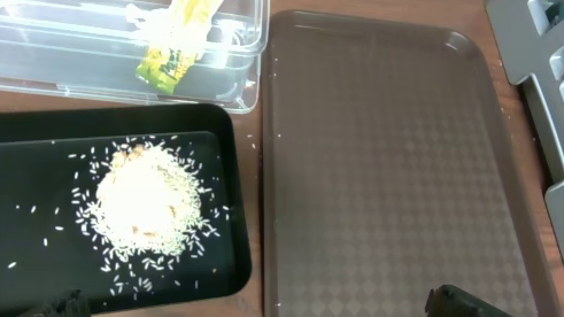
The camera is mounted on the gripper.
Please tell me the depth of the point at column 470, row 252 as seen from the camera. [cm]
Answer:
approx. 40.4 cm
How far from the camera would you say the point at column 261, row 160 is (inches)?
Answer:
approx. 15.8 in
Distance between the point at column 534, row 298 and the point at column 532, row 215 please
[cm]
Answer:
approx. 9.0 cm
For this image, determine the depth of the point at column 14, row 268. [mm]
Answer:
approx. 304 mm
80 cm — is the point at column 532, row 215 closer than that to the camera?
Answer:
yes
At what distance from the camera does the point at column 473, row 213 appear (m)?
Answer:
approx. 0.426 m
